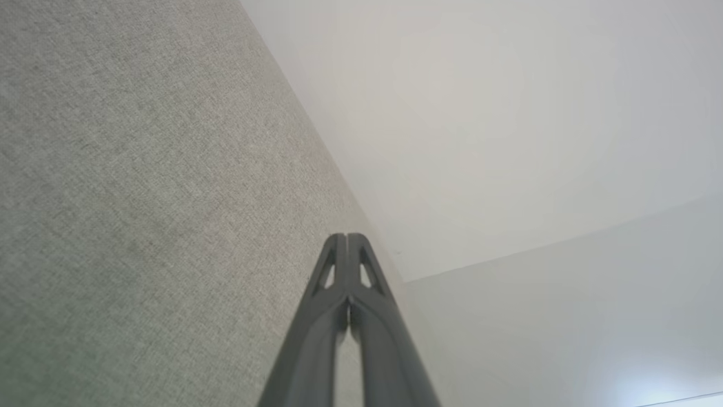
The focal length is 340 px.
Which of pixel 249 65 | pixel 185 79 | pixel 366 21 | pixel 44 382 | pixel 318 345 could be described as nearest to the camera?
pixel 318 345

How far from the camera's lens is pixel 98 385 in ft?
0.42

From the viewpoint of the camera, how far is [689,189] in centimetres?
59.0

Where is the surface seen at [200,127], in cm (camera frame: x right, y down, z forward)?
(-10.4, -5.0, 21.2)

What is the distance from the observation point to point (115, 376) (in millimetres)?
132

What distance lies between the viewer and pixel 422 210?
2.372ft

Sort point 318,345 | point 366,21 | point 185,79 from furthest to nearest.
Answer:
point 366,21 → point 185,79 → point 318,345

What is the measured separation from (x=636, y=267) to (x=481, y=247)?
1.007 ft

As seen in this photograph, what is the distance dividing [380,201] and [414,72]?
0.29 metres

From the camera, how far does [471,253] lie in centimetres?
76.3

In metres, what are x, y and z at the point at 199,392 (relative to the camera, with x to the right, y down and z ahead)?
(-0.078, 0.091, 0.162)

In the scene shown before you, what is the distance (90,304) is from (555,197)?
690mm

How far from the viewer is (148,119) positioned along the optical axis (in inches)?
7.00

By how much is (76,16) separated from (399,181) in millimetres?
579

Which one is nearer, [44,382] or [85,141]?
[44,382]

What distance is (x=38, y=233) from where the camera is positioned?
12.1cm

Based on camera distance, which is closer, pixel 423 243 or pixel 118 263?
pixel 118 263

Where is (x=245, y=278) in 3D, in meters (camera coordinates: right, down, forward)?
(-0.071, 0.045, 0.206)

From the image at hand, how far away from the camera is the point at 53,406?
0.11 metres

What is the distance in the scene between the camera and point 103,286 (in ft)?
0.45

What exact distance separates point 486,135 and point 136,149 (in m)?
0.56

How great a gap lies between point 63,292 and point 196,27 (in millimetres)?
212

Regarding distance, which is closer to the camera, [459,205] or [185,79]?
[185,79]
